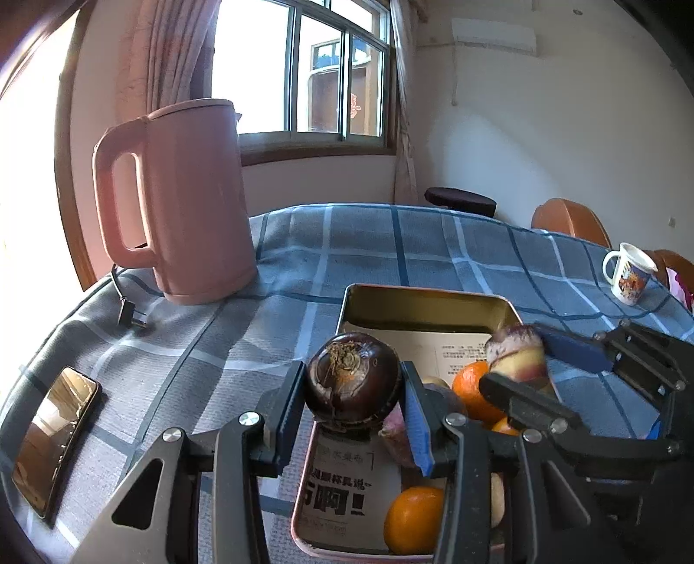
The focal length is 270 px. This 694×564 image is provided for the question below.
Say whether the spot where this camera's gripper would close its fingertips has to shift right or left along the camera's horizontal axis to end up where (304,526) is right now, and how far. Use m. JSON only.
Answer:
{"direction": "left", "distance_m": 0.022}

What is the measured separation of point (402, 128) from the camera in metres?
2.021

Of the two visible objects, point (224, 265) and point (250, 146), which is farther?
point (250, 146)

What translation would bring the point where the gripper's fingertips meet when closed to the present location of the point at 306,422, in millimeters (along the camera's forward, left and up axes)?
(32, 28, -47)

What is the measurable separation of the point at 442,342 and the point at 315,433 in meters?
0.153

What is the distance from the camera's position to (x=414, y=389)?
9.5 centimetres

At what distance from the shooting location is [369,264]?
349mm

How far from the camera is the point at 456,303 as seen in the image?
21.6cm

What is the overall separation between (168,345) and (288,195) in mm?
1265

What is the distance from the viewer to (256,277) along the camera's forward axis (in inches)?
12.81

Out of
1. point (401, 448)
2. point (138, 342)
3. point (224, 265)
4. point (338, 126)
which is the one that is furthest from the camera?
point (338, 126)

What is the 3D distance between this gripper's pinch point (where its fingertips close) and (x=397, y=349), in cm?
10.1

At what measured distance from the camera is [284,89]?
1.082 meters

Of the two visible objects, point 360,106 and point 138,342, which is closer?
point 138,342

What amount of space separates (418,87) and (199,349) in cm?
285.4

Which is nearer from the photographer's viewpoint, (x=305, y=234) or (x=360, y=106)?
(x=305, y=234)

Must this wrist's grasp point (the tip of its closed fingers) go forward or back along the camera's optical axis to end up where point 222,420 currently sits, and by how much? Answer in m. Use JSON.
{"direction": "forward", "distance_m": 0.024}

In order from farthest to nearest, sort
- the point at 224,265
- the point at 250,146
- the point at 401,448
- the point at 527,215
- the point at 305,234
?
the point at 527,215 → the point at 250,146 → the point at 305,234 → the point at 224,265 → the point at 401,448

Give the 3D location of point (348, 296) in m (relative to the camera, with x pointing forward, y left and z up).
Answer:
(0.218, 0.001, 0.002)

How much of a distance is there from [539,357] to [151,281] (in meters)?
0.412

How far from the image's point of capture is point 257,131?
1067mm

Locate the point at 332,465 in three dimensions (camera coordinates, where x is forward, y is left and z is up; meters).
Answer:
(0.131, 0.010, -0.095)

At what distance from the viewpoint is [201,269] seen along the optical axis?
0.864ft

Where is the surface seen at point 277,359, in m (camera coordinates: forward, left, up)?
(0.211, 0.059, -0.049)

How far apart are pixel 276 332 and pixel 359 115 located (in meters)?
2.155

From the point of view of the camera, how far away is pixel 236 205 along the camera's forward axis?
0.278 metres

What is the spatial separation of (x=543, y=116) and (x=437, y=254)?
8.105 feet
